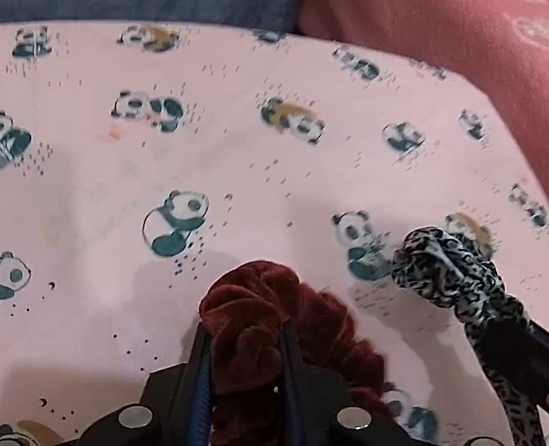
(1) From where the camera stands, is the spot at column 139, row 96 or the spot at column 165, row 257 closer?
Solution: the spot at column 165, row 257
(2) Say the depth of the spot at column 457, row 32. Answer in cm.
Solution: 36.7 cm
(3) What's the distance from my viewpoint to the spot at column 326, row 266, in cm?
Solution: 18.1 cm
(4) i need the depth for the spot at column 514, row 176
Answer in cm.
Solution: 26.5 cm
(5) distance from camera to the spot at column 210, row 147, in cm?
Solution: 19.6 cm
